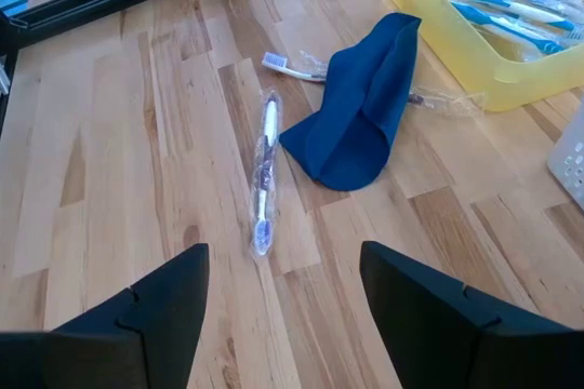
Prompt: what sideways move puts the gripper in line with the blue-and-white handle at (540, 17)?
a) left 26 cm b) right 26 cm
Response: b

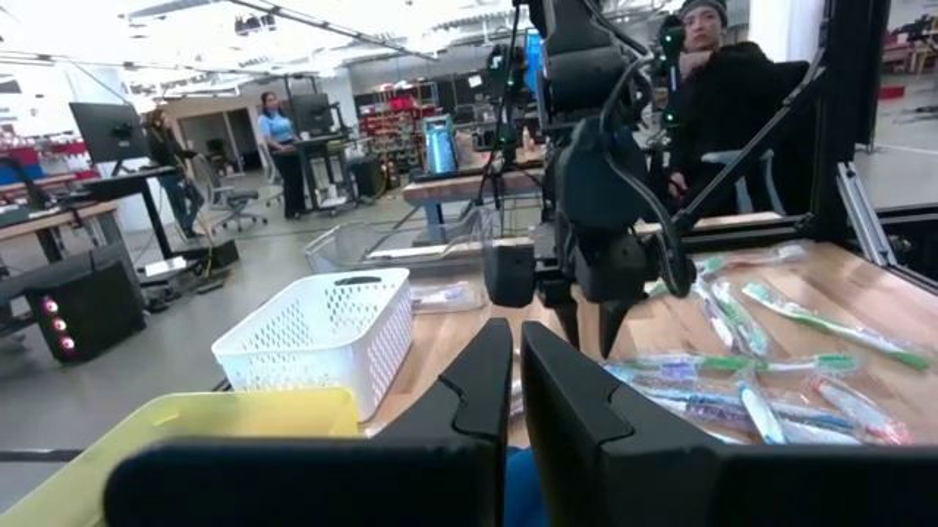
Prompt: what sideways move puts the gripper in line with the yellow tray at (311, 412)?
a) left 14 cm b) right 14 cm
Response: a

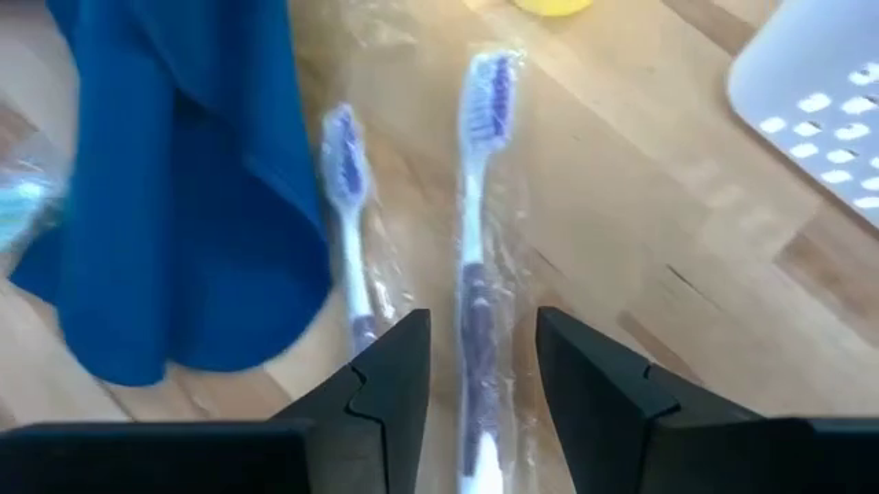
Prompt: what sideways move puts the gripper in line with the toothbrush at (344, 155)?
a) right 4 cm b) left 4 cm
Response: b

